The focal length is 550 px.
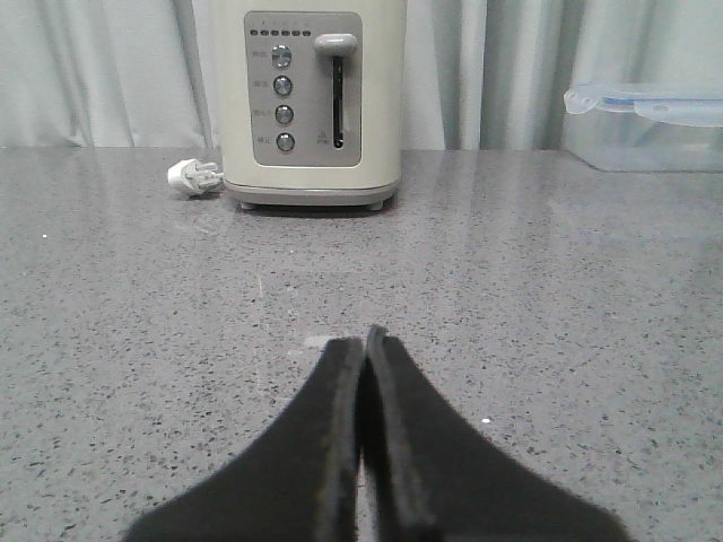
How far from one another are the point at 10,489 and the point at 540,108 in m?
0.657

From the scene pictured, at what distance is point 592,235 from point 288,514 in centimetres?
40.9

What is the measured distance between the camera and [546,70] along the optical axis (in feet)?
2.204

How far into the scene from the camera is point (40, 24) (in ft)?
2.071

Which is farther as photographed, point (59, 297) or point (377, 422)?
point (59, 297)

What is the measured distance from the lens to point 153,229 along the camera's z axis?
0.428m

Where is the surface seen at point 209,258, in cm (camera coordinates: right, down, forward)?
(-10.5, 0.8, 38.0)

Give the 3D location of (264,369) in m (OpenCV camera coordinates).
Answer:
(-0.046, 0.059, 0.262)

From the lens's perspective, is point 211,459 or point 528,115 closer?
point 211,459

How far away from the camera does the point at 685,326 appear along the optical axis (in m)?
0.301

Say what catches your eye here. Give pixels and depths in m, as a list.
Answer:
- white plug (193, 176): 0.483 m
- cream toaster (308, 102): 0.410 m

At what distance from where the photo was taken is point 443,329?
0.971ft

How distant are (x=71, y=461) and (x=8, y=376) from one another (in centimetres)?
7.4

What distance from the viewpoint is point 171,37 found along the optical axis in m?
0.634

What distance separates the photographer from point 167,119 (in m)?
0.671

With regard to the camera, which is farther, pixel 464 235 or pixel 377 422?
pixel 464 235

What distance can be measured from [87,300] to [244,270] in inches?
3.63

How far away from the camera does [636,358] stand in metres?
0.273
